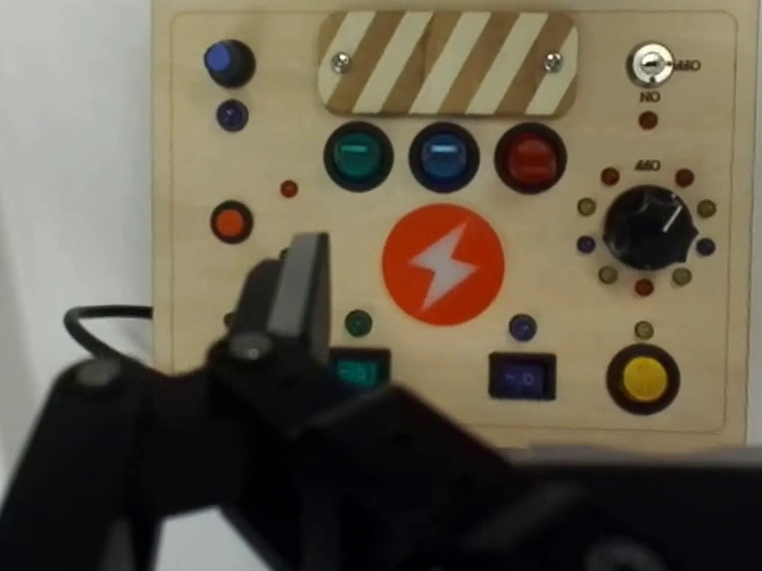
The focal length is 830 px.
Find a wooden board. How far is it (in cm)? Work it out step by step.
Position in the image: (543, 247)
Opposite edges: (153, 200), (751, 217)
Size in the image = sqrt((751 - 153)^2 + (217 - 200)^2) = 598 px
Real size: about 19.3 cm
Depth = focal length * real size / size in the image = 830 * 19.3 / 598 = 26.8 cm
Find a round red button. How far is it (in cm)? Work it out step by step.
Position in the image: (529, 158)
Opposite edges: (506, 134), (555, 184)
Size in the image = sqrt((555 - 506)^2 + (184 - 134)^2) = 70 px
Real size: about 2.2 cm
Depth = focal length * real size / size in the image = 830 * 2.2 / 70 = 26.1 cm
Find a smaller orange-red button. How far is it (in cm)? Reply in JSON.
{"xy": [230, 221], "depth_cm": 27.4}
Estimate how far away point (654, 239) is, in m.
0.257
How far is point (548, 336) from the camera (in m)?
0.270
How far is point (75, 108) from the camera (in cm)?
31.4
